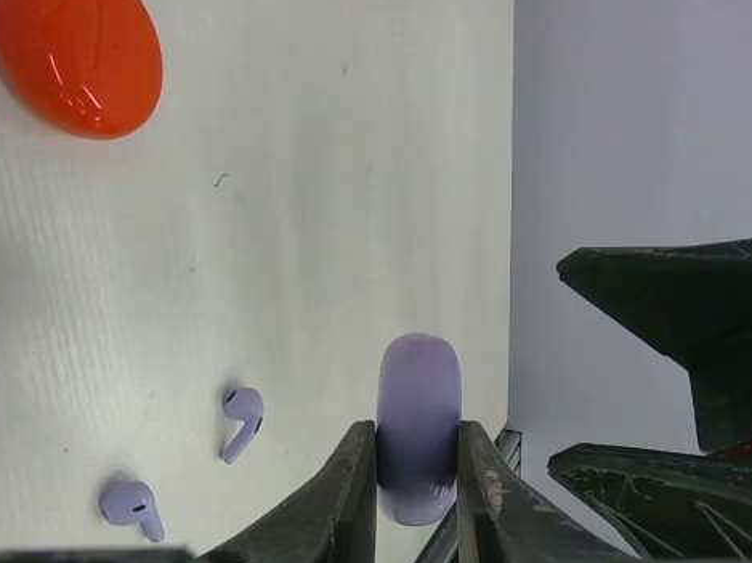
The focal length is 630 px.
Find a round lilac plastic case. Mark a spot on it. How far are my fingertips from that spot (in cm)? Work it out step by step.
Where the fingertips would meet: pixel (416, 430), depth ≈ 14.9 cm
Round lilac plastic case: pixel (417, 387), depth ≈ 14.3 cm
Forward = object depth - fingertip depth = 14.3 - 14.9 = -0.6 cm
Right of the fingertips ≈ 0.0 cm
Down from the fingertips ≈ -1.1 cm
Total distance = sqrt(forward^2 + right^2 + down^2) = sqrt((-0.6)^2 + 0.0^2 + (-1.1)^2) = 1.3 cm
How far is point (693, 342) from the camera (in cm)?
23.2
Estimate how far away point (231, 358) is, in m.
0.267
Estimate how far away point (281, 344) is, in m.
0.302
